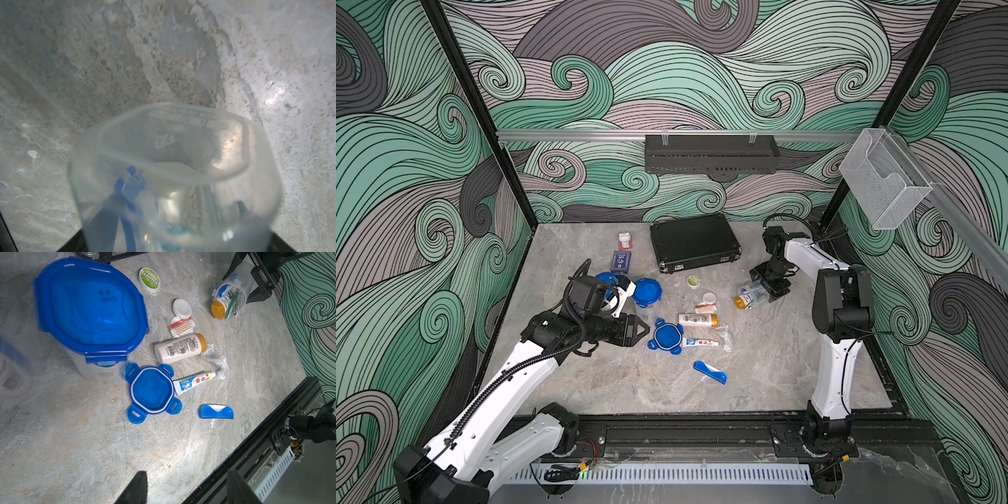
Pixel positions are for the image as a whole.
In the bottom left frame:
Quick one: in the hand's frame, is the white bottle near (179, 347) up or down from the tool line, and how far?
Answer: 0.018 meters up
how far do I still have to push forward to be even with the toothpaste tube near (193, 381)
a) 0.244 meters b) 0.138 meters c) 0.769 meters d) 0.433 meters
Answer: a
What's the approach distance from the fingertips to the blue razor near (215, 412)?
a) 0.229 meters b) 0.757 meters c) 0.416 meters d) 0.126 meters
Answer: a
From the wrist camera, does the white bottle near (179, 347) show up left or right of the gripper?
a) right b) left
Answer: b
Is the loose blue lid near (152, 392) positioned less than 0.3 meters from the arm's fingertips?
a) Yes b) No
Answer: a
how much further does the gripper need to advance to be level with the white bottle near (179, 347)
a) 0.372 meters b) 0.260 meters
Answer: b
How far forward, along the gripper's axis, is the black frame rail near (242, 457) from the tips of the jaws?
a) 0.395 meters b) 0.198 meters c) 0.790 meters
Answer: b
